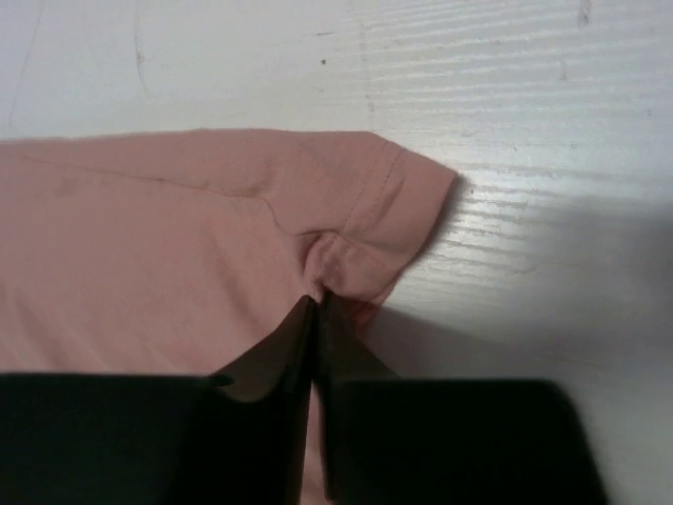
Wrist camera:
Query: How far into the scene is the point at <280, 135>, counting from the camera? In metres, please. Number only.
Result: 0.167
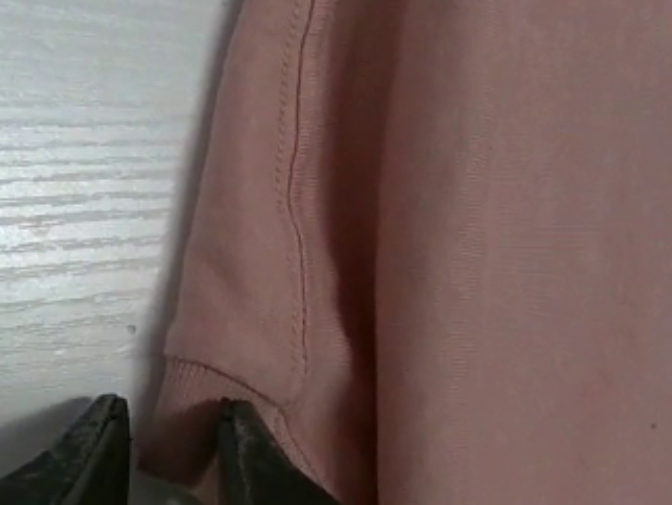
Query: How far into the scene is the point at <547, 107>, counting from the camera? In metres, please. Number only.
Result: 0.218
